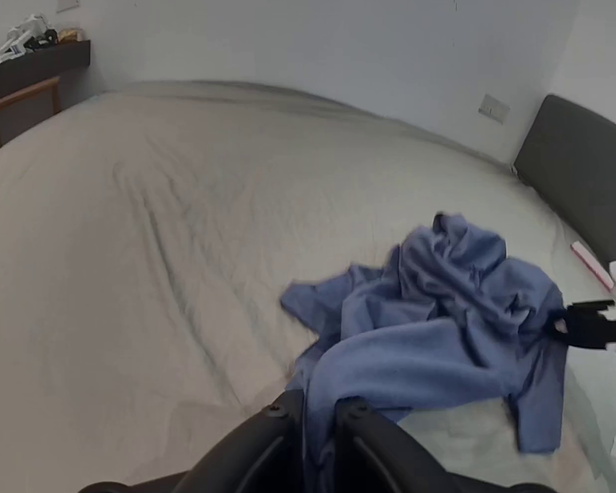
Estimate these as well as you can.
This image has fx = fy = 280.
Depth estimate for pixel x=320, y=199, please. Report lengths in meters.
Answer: Around 0.457 m.
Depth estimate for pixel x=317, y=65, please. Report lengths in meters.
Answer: Around 1.071 m.
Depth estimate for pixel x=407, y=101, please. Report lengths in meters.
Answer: Around 1.153 m.
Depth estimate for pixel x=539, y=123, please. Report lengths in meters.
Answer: Around 1.049 m.
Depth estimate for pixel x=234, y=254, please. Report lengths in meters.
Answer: Around 0.319 m.
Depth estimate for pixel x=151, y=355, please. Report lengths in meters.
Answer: Around 0.203 m.
